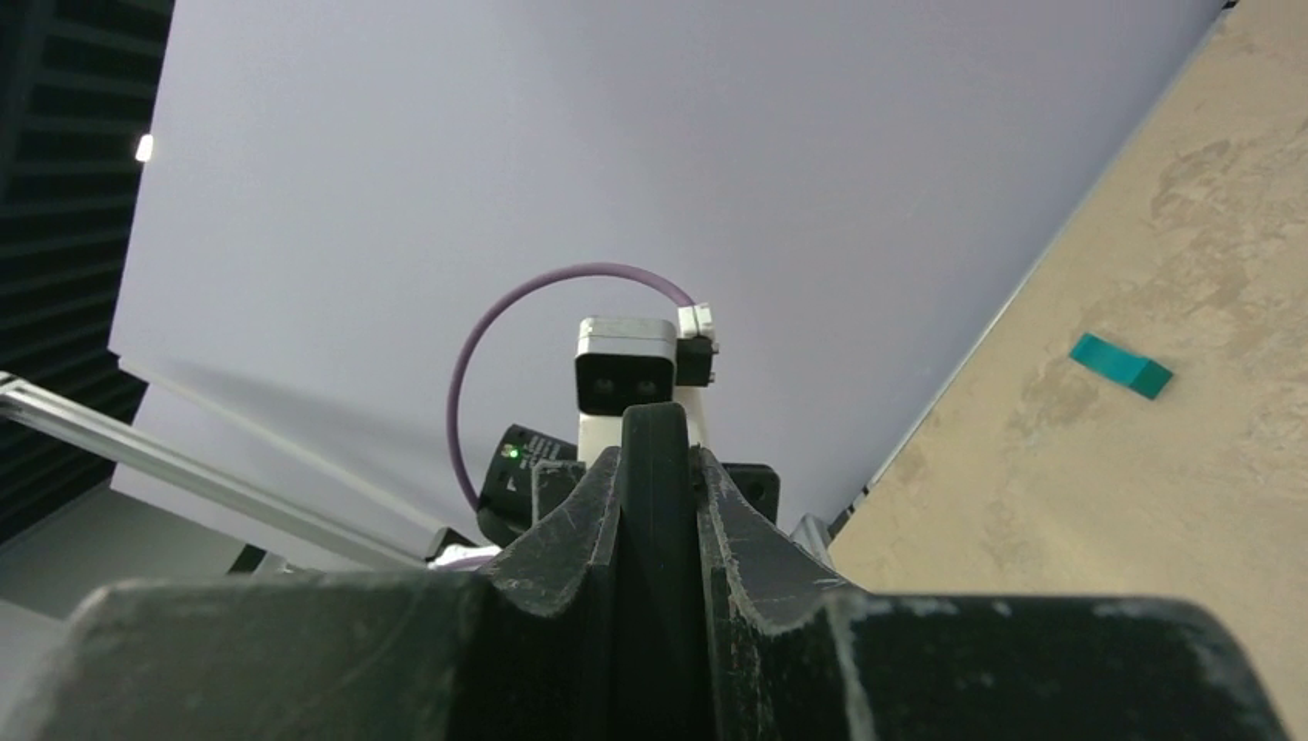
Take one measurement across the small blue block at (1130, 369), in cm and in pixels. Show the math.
True size ≈ 7.3 cm
Endpoints: (1077, 344), (1163, 386)
Size in the image = √((1163 − 1077)² + (386 − 344)²) = 96 px
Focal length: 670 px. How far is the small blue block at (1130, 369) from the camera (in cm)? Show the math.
Distance = focal length × true size ÷ size in the image = 670 × 7.3 ÷ 96 = 50.9 cm
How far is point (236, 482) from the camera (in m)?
0.810
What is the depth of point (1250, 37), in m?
0.570
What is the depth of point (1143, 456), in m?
0.480
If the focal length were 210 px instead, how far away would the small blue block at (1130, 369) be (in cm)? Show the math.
Distance = focal length × true size ÷ size in the image = 210 × 7.3 ÷ 96 = 16.0 cm
